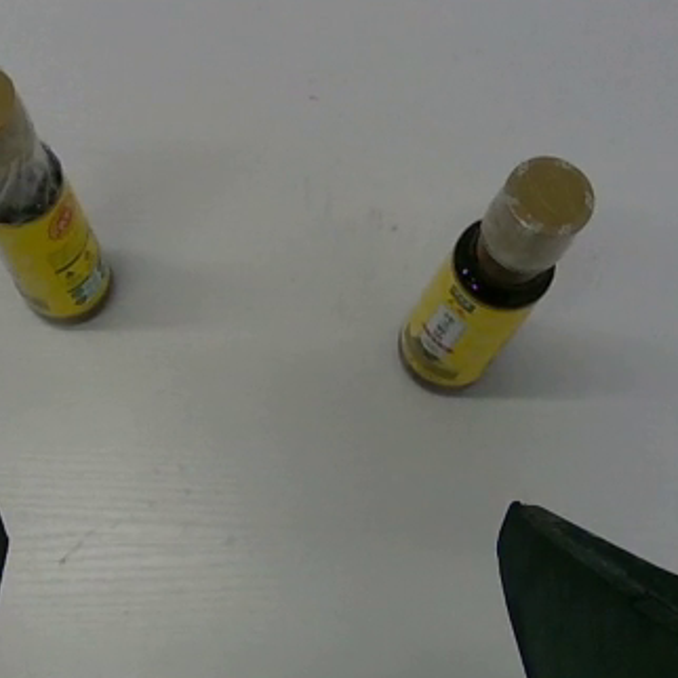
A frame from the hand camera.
The brown-capped yellowish bottle at (489, 285) is located 17.5 centimetres from the end effector's fingertips.
